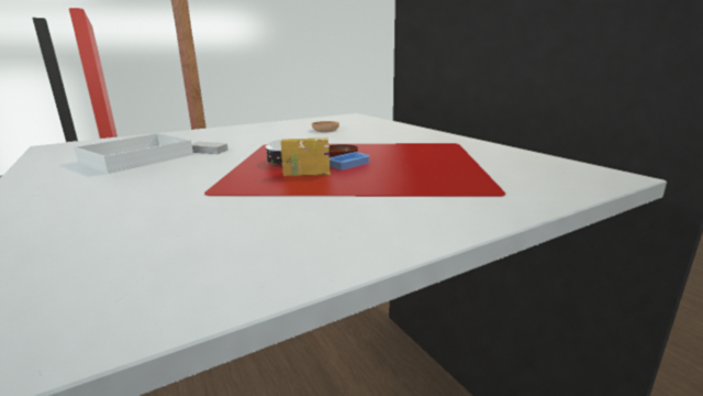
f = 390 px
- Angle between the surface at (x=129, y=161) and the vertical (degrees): 0
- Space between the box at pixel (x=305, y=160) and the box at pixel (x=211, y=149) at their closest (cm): 22.1
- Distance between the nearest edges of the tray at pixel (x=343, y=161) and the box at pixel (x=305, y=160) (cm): 2.1
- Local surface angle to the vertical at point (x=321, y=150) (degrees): 0
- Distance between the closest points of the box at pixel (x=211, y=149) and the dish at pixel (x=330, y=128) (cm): 25.0
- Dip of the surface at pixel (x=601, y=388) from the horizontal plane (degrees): 90
